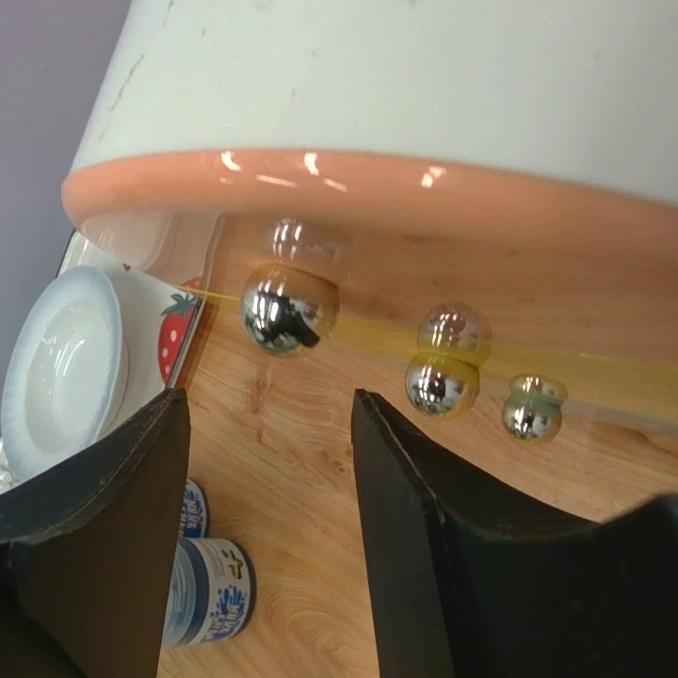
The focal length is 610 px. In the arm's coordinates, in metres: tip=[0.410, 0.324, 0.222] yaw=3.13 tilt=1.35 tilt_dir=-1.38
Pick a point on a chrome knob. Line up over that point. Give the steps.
Chrome knob: at (288, 308)
Where the gripper would land: (556, 491)
Offset right in the picture ≈ 0.022 m, ignoring height (the point only appears left of the landing spot because of the viewpoint)
Offset up in the picture ≈ 0.013 m
Picture right, in the arm's axes = (cos(yaw), sin(yaw)) = (cos(3.13), sin(3.13)) = (-1.000, 0.012)
Picture up, in the arm's axes = (-sin(yaw), cos(yaw)) = (-0.012, -1.000)
Move = offset right × picture right + offset up × picture up = 0.022 × (-1.000, 0.012) + 0.013 × (-0.012, -1.000) = (-0.022, -0.013) m
Goal = tip + move = (0.410, 0.324) + (-0.022, -0.013) = (0.388, 0.311) m
Length of the move = √((-0.022)² + (-0.013)²) = 0.026 m
Already lined up (within 0.02 m)? 0.026 ≥ 0.02, so no
